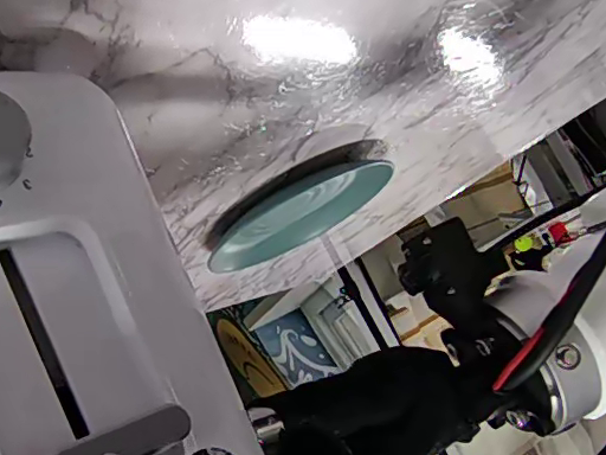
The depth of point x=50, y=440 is 6.4 inches.
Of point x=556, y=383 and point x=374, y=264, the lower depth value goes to point x=556, y=383.
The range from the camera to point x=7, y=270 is 7.1 inches.
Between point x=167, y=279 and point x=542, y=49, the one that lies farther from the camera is point x=542, y=49.
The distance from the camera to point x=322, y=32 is 13.4 inches.
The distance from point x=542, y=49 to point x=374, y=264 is 96.1 inches.
